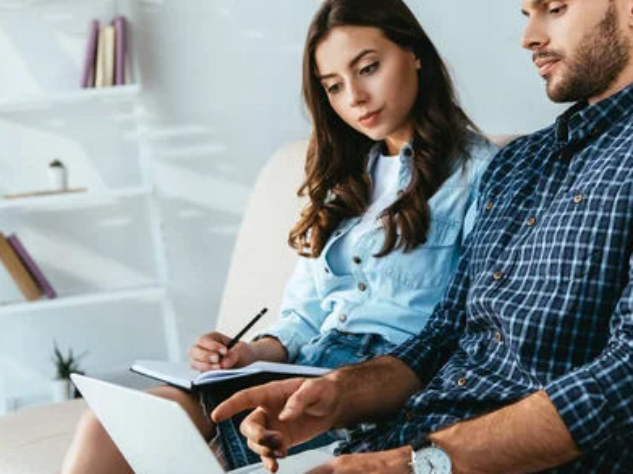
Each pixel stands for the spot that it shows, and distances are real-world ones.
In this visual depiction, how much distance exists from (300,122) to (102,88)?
0.64m

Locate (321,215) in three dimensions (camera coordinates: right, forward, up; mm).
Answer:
(9, 1972, 38)

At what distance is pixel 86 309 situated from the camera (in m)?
3.48

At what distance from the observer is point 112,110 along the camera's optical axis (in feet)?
11.3

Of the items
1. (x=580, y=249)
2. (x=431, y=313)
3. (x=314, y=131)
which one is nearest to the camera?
(x=580, y=249)

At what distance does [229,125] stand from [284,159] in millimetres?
1023

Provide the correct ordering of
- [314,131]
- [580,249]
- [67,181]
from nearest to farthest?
[580,249] < [314,131] < [67,181]

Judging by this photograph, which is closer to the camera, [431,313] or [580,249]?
[580,249]

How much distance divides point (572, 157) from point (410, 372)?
1.23 feet

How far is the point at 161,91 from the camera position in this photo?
3.45 metres

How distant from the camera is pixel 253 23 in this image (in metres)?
3.46

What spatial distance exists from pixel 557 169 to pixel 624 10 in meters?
0.22

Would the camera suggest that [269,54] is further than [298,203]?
Yes

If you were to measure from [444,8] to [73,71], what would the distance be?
3.87 ft

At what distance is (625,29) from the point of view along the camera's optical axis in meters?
1.38

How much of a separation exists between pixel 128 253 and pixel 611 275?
245 centimetres

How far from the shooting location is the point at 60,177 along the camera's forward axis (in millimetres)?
3235

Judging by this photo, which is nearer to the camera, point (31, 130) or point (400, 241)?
point (400, 241)

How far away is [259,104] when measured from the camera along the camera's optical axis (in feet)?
11.5

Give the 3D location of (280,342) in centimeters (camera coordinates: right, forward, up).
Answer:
(-6, 192, -19)

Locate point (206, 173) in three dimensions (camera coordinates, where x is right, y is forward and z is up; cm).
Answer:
(-35, 350, 20)

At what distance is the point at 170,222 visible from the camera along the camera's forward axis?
11.5 ft

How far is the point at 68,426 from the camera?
222cm
